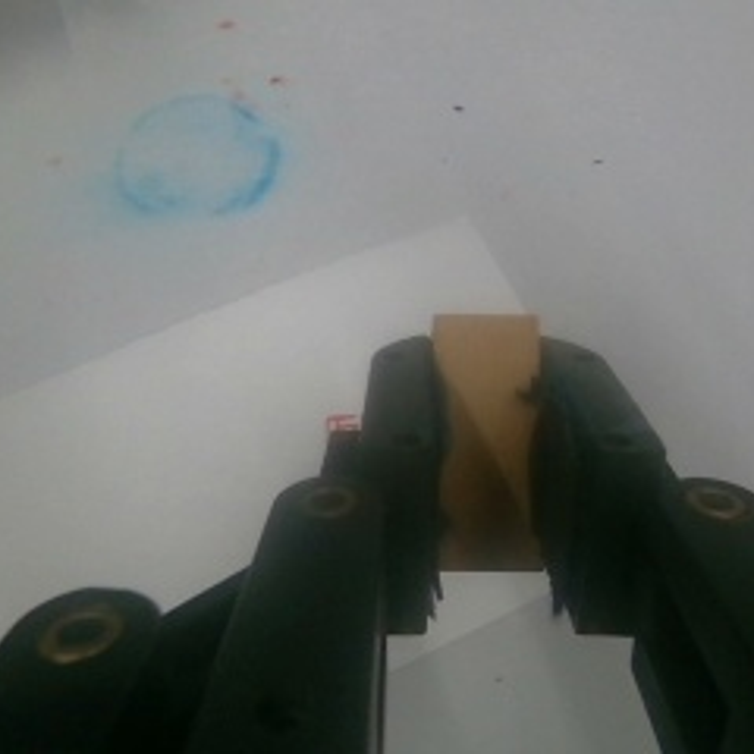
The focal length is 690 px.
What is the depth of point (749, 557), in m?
0.063
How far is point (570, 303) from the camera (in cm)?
18.5
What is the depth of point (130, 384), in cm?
17.5
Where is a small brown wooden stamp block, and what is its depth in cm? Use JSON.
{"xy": [485, 425], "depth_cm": 9.8}
